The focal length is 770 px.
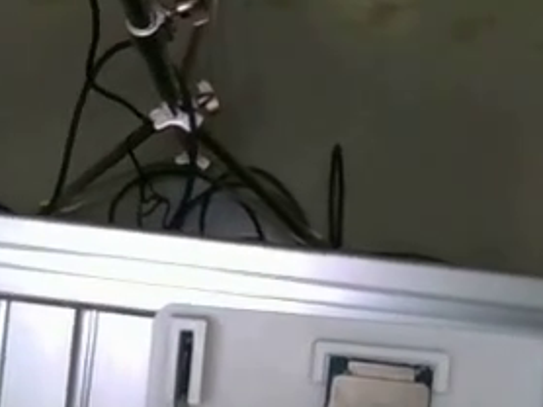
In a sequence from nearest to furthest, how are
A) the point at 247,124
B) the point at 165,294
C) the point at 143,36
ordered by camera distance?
the point at 165,294 → the point at 143,36 → the point at 247,124

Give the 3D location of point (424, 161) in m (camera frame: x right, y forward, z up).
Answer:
(0.236, 1.221, 0.062)

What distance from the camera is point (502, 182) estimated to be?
48.19 inches

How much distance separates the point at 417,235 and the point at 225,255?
89.2cm

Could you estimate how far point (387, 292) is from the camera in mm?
346

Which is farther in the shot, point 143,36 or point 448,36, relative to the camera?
point 448,36

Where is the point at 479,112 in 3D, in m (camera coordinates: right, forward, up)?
(0.322, 1.240, 0.137)

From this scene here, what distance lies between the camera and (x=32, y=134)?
3.896ft

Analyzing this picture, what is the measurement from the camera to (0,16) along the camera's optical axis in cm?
121.4

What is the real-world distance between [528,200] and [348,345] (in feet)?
3.18

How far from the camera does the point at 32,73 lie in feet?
3.95

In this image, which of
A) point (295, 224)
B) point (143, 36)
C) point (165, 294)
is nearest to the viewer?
point (165, 294)

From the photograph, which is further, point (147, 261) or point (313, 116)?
point (313, 116)

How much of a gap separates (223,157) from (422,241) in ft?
1.46

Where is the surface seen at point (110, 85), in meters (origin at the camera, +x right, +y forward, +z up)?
(-0.250, 1.211, 0.180)

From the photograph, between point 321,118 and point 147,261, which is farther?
point 321,118

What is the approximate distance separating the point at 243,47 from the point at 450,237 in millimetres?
434

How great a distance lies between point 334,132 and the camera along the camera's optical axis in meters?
1.22

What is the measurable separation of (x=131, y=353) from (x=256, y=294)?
0.202 ft

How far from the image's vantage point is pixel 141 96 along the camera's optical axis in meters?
1.21

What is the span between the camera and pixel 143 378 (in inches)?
13.18

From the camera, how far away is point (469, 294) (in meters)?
0.35

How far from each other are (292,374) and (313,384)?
10mm
